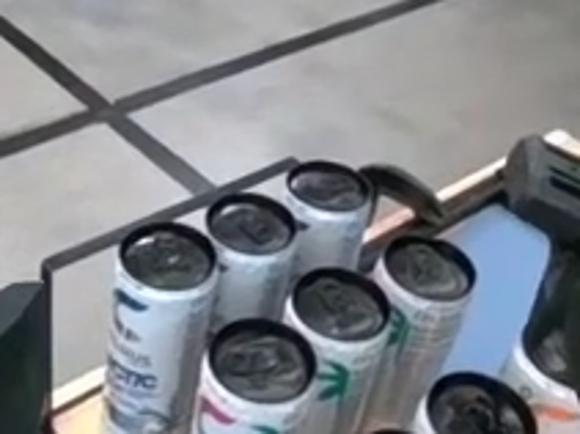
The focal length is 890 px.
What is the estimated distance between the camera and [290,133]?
238.1 centimetres

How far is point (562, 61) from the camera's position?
9.565ft

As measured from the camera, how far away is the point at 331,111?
2.49 metres

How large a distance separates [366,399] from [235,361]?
10.6cm

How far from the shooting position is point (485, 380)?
1.445ft

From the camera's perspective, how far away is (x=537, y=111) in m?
2.64

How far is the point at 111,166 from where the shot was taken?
2.17 meters

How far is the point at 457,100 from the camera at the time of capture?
8.609ft

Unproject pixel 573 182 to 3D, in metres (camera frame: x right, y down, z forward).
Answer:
(0.128, -0.016, 0.416)

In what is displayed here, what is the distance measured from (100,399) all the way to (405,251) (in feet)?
0.76

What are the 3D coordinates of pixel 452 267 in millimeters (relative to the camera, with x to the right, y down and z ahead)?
(90, 28, 513)

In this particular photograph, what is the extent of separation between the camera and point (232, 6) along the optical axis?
292.3cm

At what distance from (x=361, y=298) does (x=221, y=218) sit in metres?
0.09

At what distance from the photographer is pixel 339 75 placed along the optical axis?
265.4 centimetres

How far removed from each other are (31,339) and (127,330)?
1.283 ft

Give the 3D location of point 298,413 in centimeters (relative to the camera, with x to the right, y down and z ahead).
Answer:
(0.3, 9.3, 43.0)
